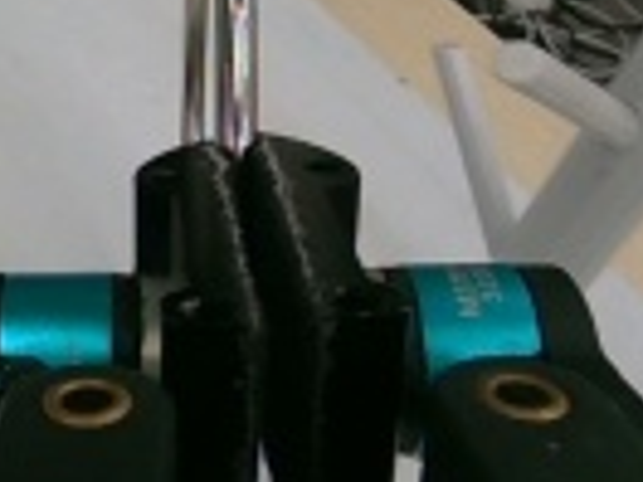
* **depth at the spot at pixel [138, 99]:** 36.4 centimeters
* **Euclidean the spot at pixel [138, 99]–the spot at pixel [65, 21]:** 4.5 centimeters
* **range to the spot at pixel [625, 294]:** 37.1 centimeters
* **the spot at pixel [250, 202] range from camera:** 10.9 centimeters
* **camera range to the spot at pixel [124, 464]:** 6.5 centimeters
